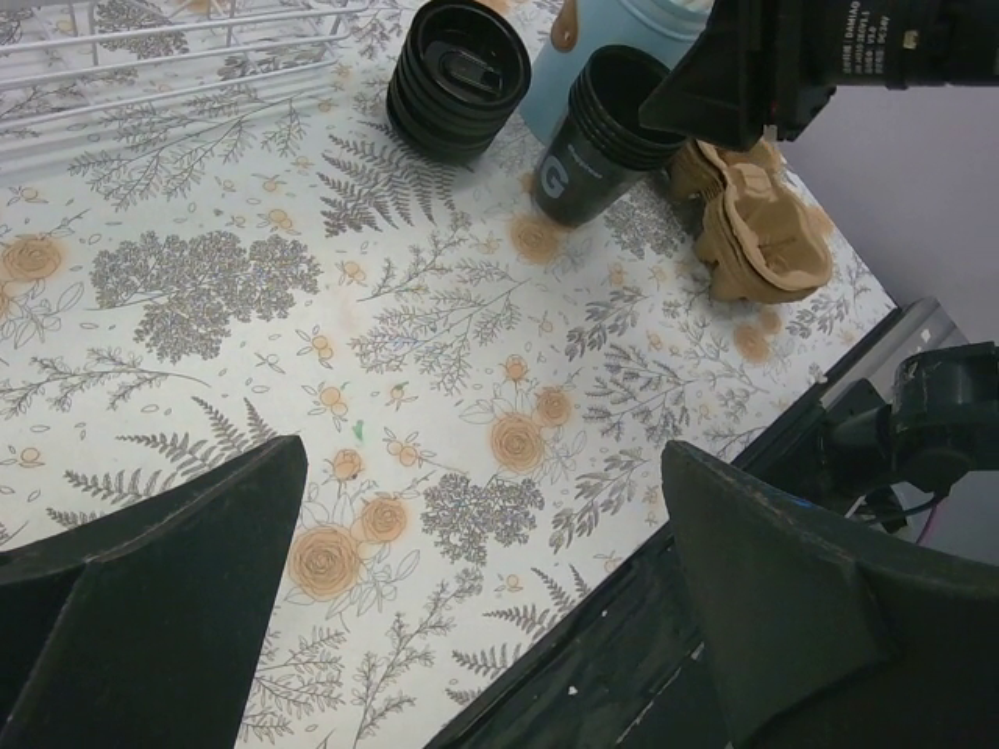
the black cup @ <601, 152> side relative to gripper (left/right)	right
the black cup @ <601, 152> depth from viewpoint (millimetres)	417
